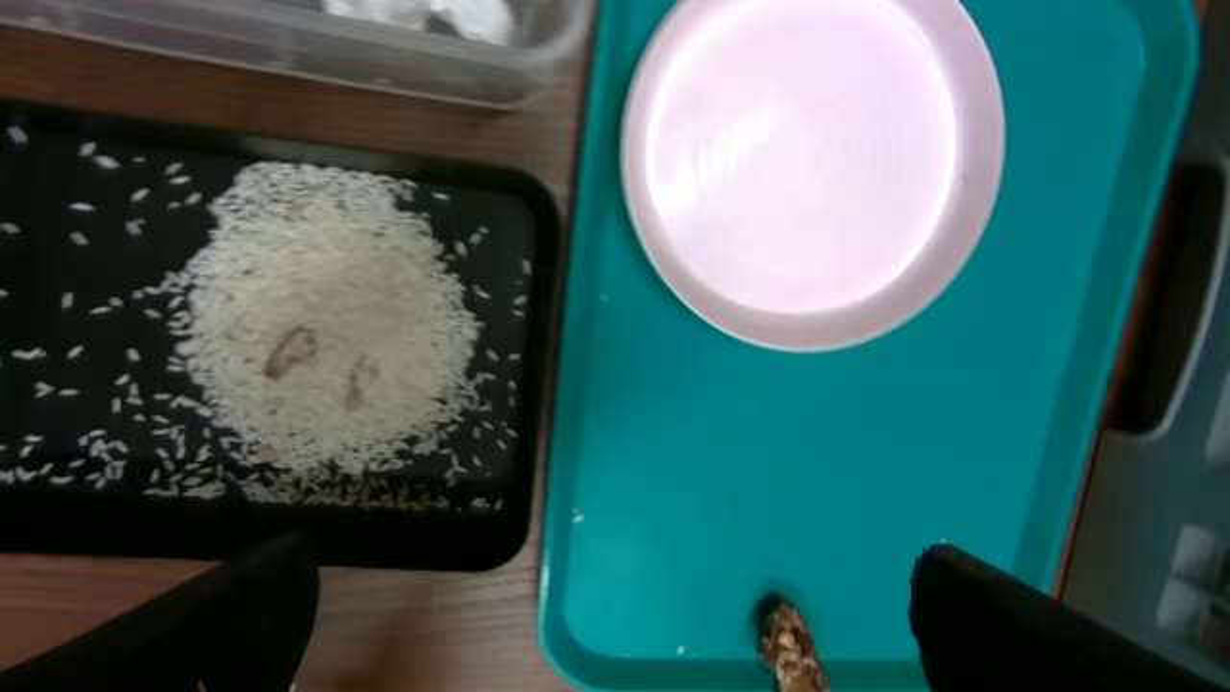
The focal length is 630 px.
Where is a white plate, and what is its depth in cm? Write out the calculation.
Pixel: (813, 116)
Edge pixels: (623, 174), (1000, 174)
Span in pixels = 1000 − 623 = 377 px
True span ≈ 18.9 cm
Depth = focal length × true span / span in pixels = 630 × 18.9 / 377 = 31.6 cm
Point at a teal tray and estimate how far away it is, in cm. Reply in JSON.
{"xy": [762, 469], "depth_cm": 34.3}
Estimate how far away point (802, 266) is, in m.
0.32
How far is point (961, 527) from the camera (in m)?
0.37
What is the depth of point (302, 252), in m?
0.29
